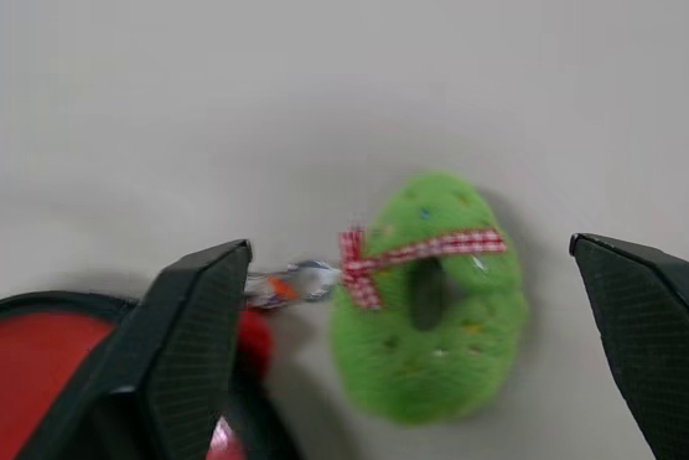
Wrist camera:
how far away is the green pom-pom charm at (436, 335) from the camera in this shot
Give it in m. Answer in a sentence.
The distance between the lens and the green pom-pom charm at (436, 335) is 0.140 m.
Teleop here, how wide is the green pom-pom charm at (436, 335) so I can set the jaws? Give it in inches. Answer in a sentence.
The green pom-pom charm at (436, 335) is approximately 2.3 in in width.
